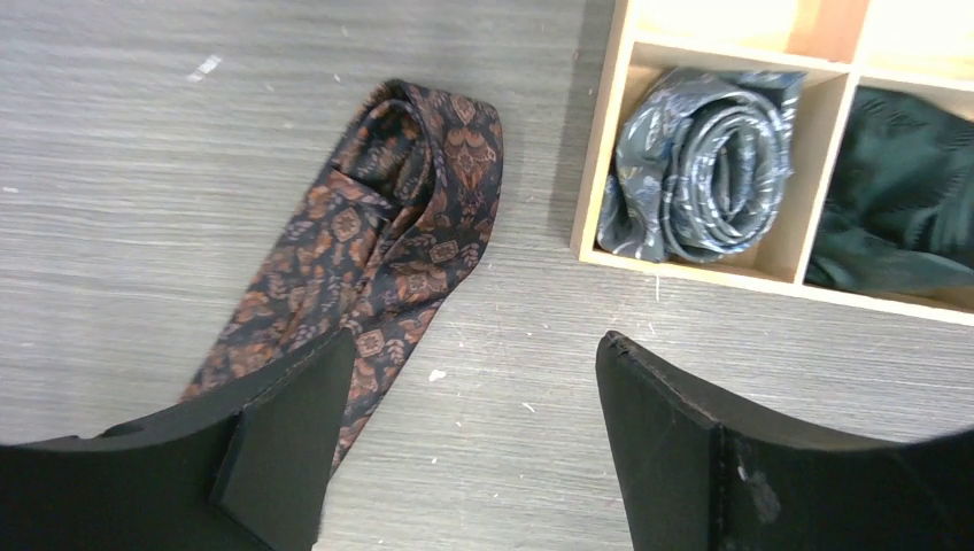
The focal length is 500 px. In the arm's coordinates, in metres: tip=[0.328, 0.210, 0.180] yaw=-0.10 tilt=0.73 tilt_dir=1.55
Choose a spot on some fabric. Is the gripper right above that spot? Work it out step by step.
Fabric: at (380, 246)
Where the gripper would land: (493, 272)
Offset right in the picture: about -0.064 m
Offset up in the picture: about 0.019 m
Picture right, in the arm's axes = (cos(yaw), sin(yaw)) = (cos(-0.10), sin(-0.10)) = (0.995, -0.100)
Picture up, in the arm's axes = (-sin(yaw), cos(yaw)) = (0.100, 0.995)
Move = offset right * picture right + offset up * picture up = -0.064 * (0.995, -0.100) + 0.019 * (0.100, 0.995) = (-0.062, 0.025) m
Goal = tip + move = (0.328, 0.210) + (-0.062, 0.025) = (0.266, 0.235) m
Length of the move = sqrt((-0.062)^2 + 0.025^2) = 0.067 m
Lined up (within 0.02 m)? 0.067 >= 0.02, so no
